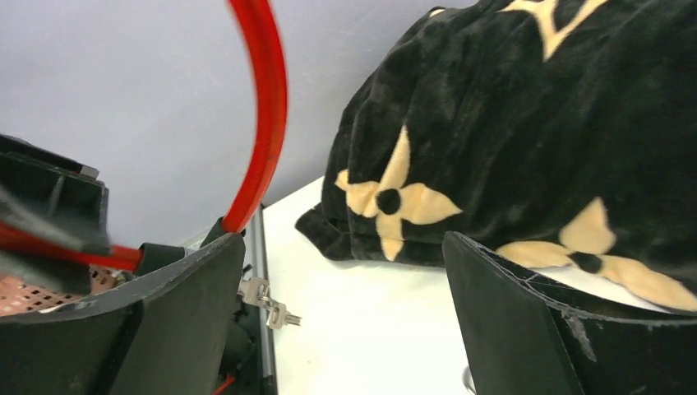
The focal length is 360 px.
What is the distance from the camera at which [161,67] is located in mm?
539

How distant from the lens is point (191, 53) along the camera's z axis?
538 mm

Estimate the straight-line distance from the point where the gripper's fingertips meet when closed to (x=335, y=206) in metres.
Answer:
0.320

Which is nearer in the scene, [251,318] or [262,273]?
[251,318]

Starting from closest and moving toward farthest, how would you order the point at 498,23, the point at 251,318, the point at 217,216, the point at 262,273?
the point at 498,23 < the point at 251,318 < the point at 262,273 < the point at 217,216

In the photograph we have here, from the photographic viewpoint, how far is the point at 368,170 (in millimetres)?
393

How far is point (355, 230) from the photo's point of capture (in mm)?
450

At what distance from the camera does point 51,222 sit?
16.5cm

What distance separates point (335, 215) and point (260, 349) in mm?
198

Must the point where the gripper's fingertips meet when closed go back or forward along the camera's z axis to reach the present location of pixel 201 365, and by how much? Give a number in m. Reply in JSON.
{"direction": "back", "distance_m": 0.045}

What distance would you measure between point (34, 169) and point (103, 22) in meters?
0.404

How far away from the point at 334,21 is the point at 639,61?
1.392 ft

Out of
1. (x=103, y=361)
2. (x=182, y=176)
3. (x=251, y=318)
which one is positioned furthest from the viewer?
(x=182, y=176)

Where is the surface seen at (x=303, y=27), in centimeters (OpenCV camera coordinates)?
(-6.7, -26.6, 55.1)

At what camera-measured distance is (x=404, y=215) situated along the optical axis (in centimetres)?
38.9

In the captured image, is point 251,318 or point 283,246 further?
point 283,246

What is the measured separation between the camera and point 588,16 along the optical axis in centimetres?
27.8

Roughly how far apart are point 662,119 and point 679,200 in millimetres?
56

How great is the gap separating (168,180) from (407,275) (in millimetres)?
470

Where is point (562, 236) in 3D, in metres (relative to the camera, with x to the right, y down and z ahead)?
(0.195, 0.034, 0.319)

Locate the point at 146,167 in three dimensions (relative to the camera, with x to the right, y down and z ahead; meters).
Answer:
(-0.354, -0.055, 0.626)

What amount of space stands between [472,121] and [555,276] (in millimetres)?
182

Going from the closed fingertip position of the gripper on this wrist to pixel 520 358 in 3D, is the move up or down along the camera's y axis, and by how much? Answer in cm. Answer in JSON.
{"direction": "down", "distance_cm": 2.1}

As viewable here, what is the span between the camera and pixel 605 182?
10.35 inches

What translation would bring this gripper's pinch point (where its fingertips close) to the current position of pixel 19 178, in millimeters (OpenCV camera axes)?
(-179, -28, 45)

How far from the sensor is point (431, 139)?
1.143 feet

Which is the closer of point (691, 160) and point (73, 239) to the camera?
point (73, 239)
